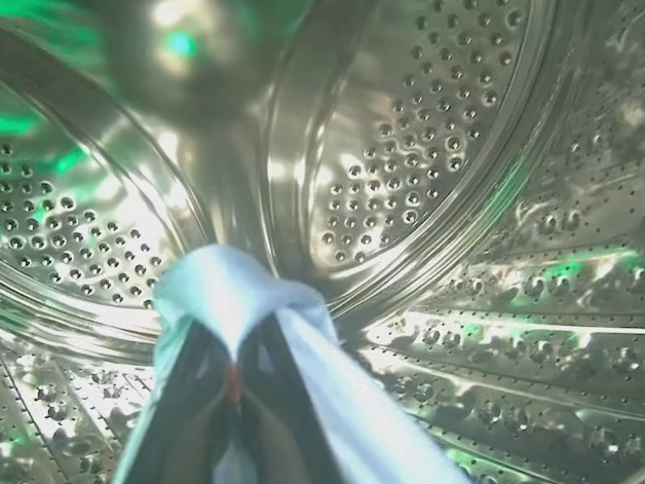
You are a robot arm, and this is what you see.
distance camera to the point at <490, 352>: 34.1 centimeters
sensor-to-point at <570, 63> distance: 32.8 centimeters
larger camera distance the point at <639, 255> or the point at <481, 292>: The point at <481, 292>
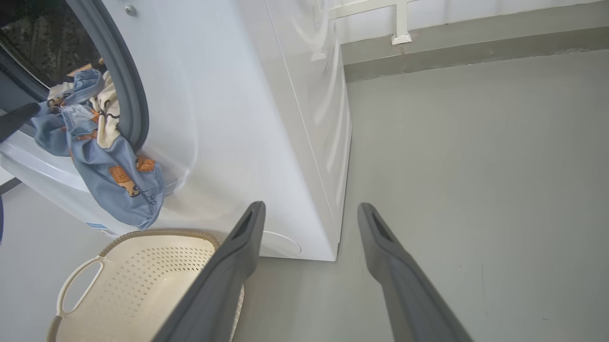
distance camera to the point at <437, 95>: 69.5 centimeters
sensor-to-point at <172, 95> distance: 23.5 centimeters
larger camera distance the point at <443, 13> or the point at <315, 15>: The point at <443, 13>
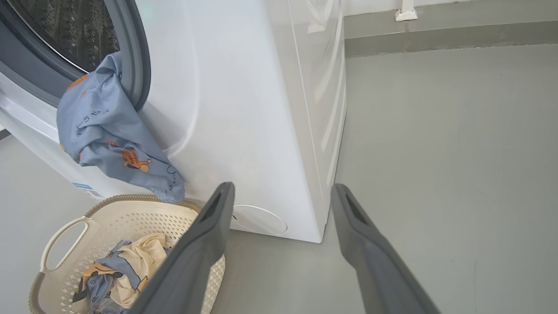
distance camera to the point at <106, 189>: 51.9 centimeters
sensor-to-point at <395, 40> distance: 78.0 centimeters
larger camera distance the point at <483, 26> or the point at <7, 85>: The point at <483, 26>
